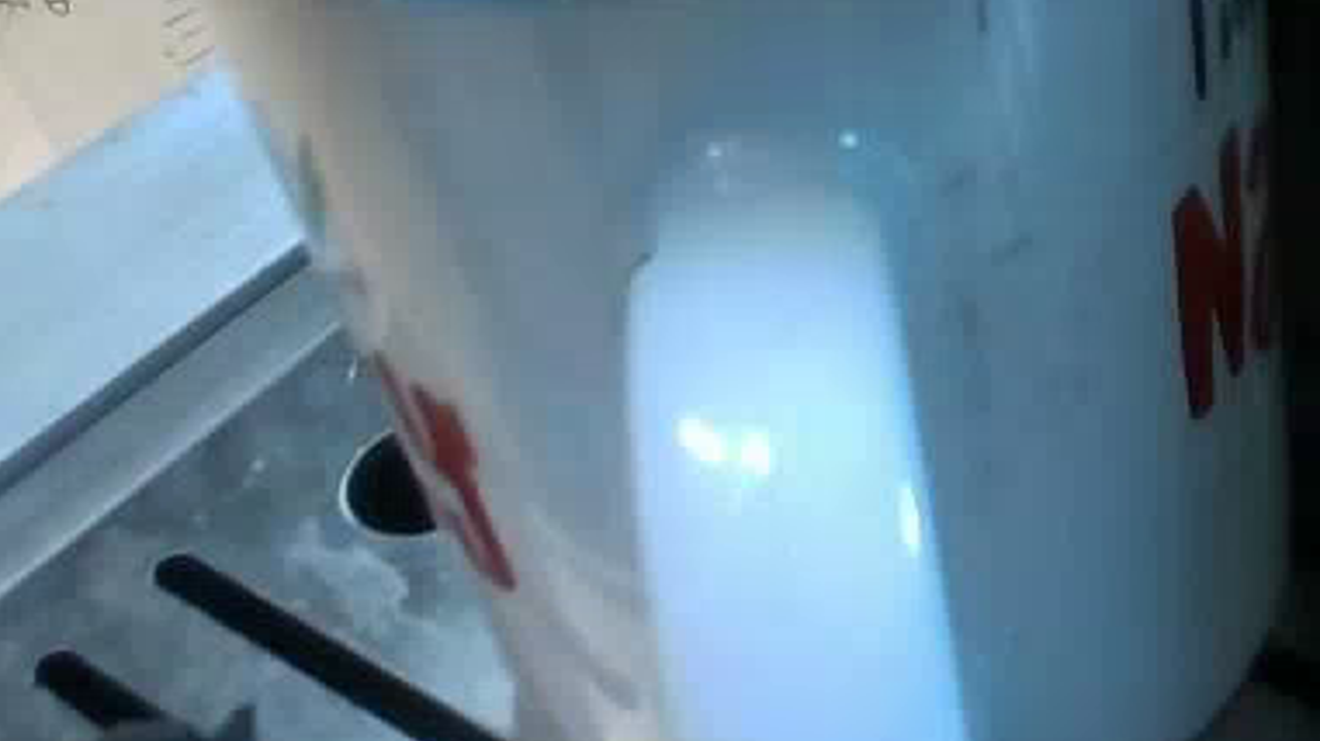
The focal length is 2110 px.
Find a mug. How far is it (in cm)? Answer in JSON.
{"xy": [660, 112], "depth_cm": 13.2}
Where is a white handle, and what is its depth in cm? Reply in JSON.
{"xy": [791, 555], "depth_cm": 10.8}
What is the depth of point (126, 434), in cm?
25.0
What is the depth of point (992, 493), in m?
0.16
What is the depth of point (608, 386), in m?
0.15
